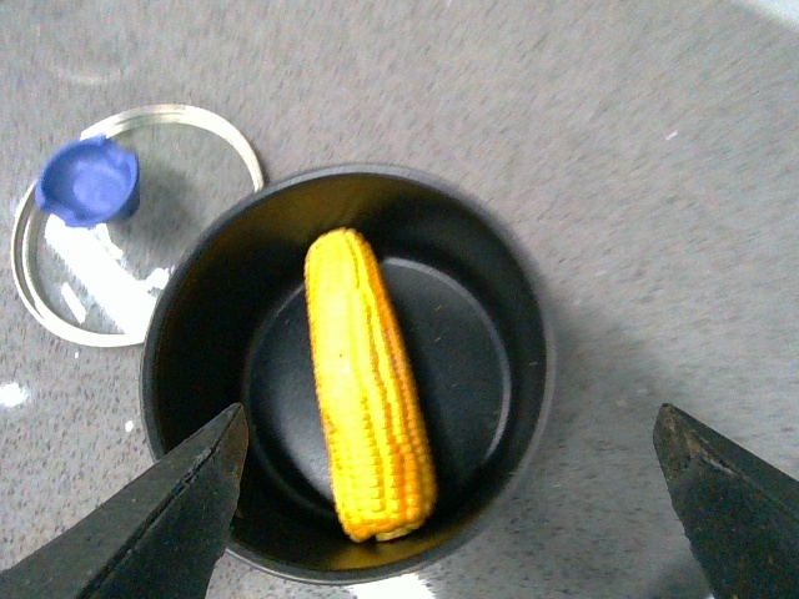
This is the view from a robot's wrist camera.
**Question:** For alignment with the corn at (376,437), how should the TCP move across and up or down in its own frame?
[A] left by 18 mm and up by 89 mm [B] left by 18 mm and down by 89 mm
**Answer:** B

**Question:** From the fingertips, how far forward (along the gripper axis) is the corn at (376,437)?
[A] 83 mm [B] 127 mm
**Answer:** A

